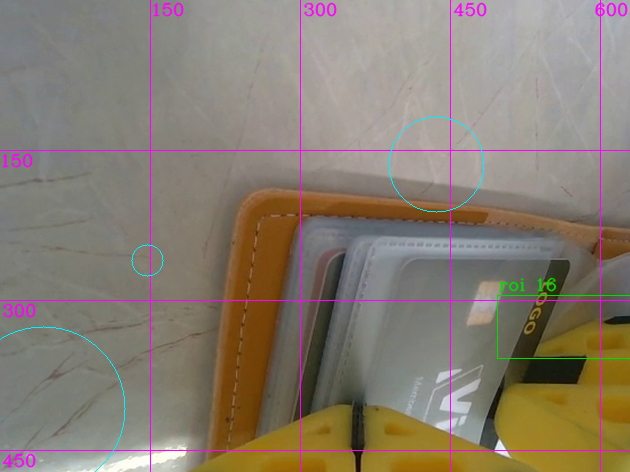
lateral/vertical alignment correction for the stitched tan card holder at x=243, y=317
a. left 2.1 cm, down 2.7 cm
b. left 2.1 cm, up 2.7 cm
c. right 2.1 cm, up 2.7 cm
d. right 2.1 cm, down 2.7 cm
b. left 2.1 cm, up 2.7 cm
